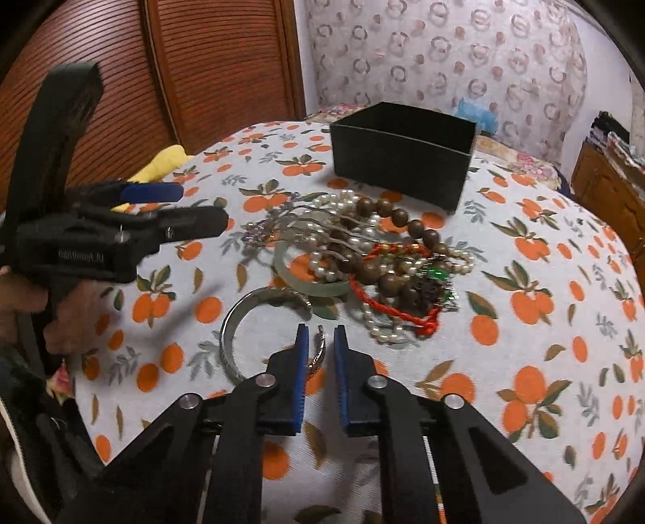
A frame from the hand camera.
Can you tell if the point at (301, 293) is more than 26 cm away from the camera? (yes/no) No
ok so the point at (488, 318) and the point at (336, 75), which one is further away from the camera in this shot The point at (336, 75)
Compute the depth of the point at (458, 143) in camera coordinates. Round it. 23 cm
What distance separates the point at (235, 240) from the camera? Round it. 19 cm
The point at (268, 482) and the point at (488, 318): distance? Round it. 15 cm
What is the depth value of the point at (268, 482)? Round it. 8 cm
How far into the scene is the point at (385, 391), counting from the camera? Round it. 7 cm
